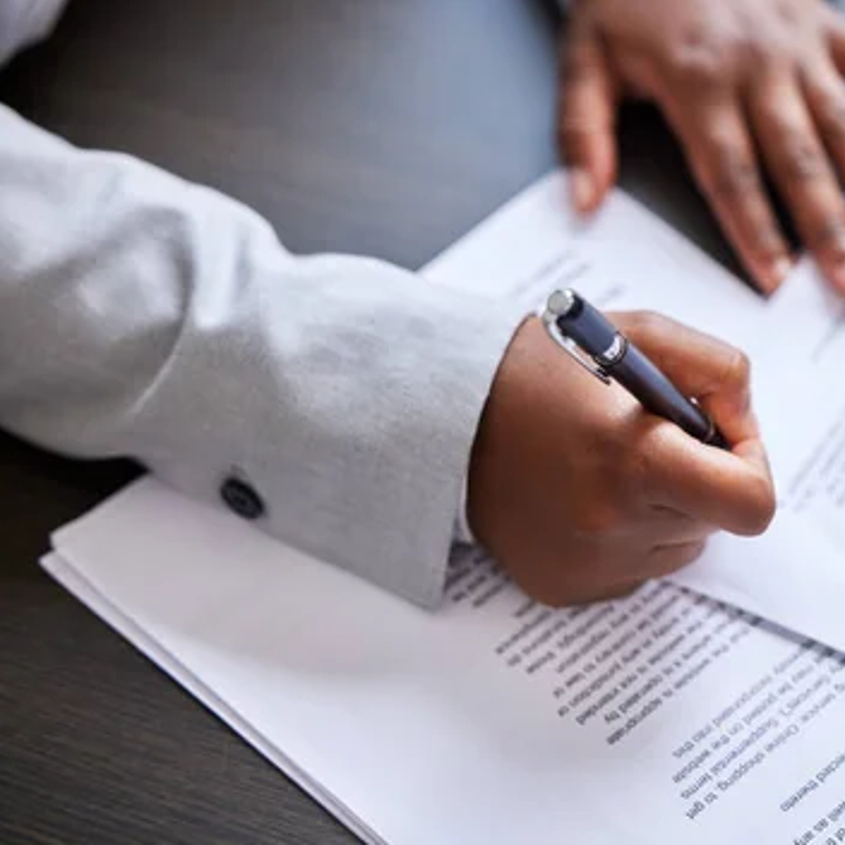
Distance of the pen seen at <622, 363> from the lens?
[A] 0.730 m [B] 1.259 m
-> [A] 0.730 m
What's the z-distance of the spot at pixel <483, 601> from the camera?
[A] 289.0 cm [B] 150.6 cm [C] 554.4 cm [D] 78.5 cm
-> [D] 78.5 cm
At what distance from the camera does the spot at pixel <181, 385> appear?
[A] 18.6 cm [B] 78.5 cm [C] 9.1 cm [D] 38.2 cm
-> [B] 78.5 cm
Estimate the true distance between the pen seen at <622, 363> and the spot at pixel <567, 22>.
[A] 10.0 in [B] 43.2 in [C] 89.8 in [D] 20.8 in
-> [A] 10.0 in
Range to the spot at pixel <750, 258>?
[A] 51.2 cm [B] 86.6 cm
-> [B] 86.6 cm
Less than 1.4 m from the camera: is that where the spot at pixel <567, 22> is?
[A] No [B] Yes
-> [B] Yes
